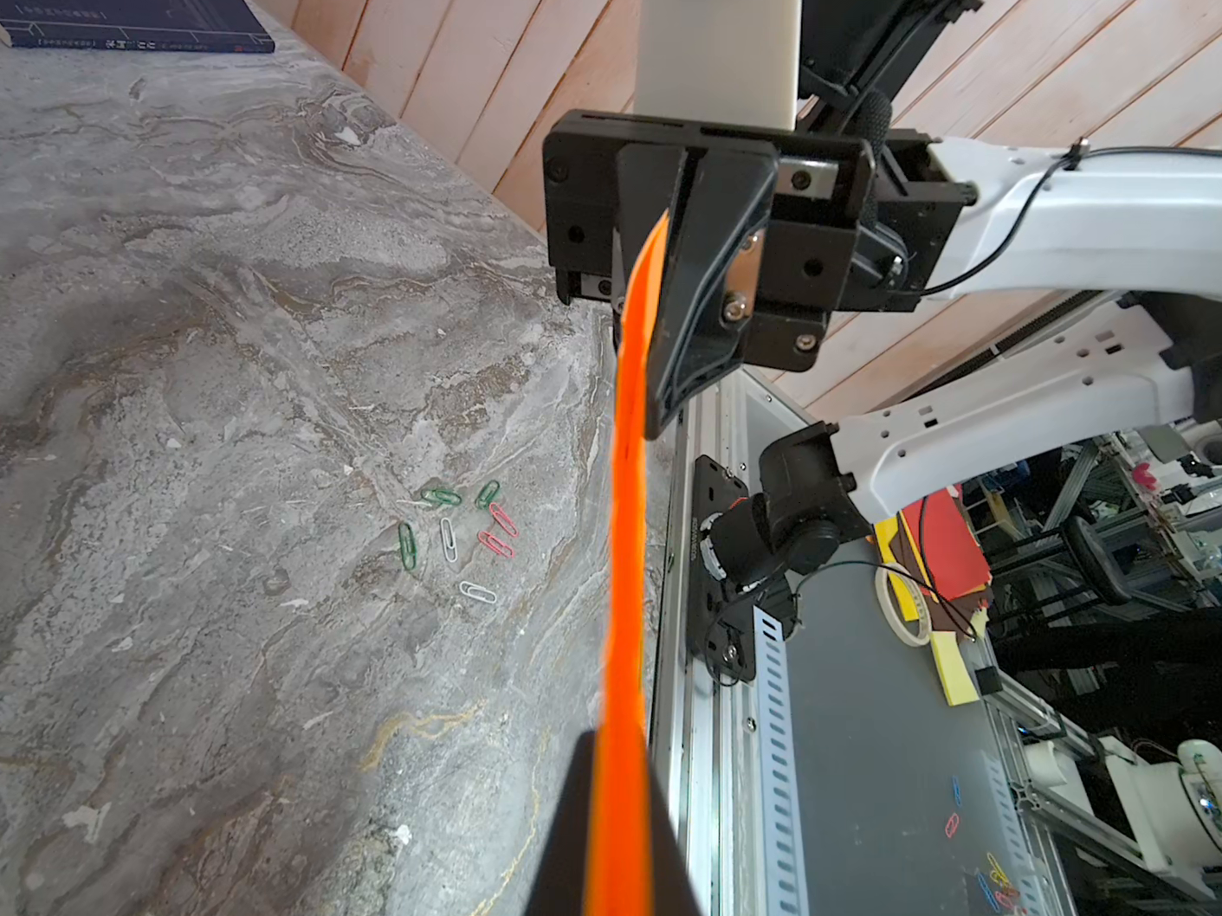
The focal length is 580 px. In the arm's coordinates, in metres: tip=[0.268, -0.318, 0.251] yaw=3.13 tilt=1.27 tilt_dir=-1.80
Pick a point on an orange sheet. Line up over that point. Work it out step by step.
Orange sheet: at (616, 867)
Going straight down, the gripper lands at: (278, 886)
Offset right in the image ≈ -0.016 m, ignoring height (the point only appears right of the landing spot because of the viewpoint)
Offset up in the image ≈ -0.017 m, ignoring height (the point only appears above the landing spot because of the viewpoint)
Image right, in the arm's axes = (cos(yaw), sin(yaw)) = (cos(3.13), sin(3.13)) = (-1.000, 0.012)
Image up, in the arm's axes = (-sin(yaw), cos(yaw)) = (-0.012, -1.000)
Move = offset right * image right + offset up * image up = -0.016 * (-1.000, 0.012) + (-0.017) * (-0.012, -1.000) = (0.016, 0.017) m
Target = tip + move = (0.268, -0.318) + (0.016, 0.017) = (0.284, -0.301) m
Length of the move = sqrt(0.016^2 + 0.017^2) = 0.023 m
Lined up before moving (within 0.02 m)? 0.023 >= 0.02, so no
